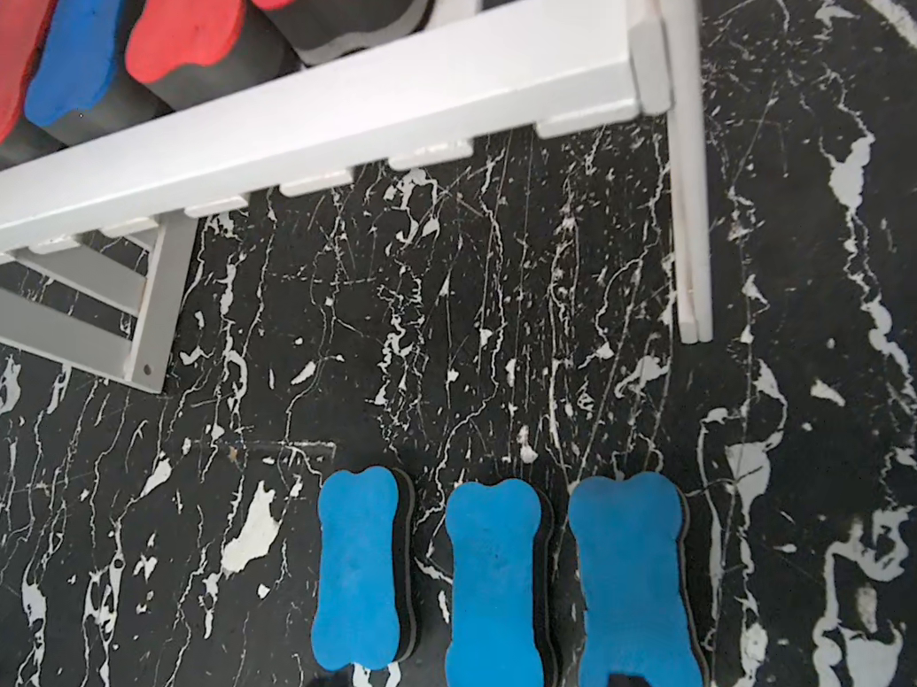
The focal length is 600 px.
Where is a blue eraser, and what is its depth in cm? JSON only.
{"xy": [494, 516], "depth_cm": 21.8}
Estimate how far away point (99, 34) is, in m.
0.155
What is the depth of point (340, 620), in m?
0.231
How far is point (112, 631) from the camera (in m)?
0.298
